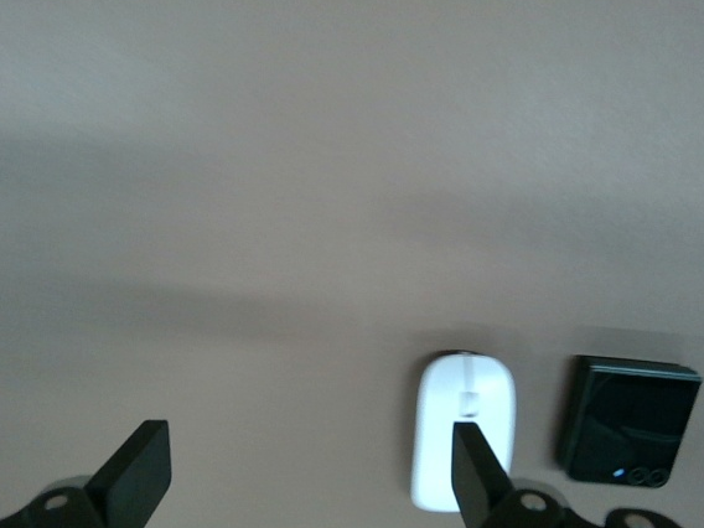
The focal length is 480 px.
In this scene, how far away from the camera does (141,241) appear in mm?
277

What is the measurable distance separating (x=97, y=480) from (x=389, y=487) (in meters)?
0.247

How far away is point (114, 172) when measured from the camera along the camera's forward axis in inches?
10.56

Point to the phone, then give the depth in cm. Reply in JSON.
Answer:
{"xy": [629, 422], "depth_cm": 30.3}

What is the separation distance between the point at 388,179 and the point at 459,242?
5.7 cm

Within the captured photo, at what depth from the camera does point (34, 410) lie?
29.7 cm

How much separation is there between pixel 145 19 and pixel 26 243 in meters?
0.145

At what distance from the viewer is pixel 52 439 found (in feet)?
0.989

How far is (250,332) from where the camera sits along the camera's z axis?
0.293 metres

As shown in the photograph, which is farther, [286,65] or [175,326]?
[175,326]

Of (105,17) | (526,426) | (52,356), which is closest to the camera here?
(105,17)

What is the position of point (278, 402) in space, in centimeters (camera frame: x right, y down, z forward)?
(-4.7, 8.8, 30.5)

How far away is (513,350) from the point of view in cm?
30.5

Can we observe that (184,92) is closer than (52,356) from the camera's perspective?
Yes

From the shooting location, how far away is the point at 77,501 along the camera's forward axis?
103 mm

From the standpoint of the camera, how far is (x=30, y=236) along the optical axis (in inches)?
10.75

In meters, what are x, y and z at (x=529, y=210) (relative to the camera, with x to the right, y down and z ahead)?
(0.105, -0.032, 0.286)

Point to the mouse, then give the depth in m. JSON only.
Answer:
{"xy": [439, 418], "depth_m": 0.291}

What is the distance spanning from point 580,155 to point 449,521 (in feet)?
0.837
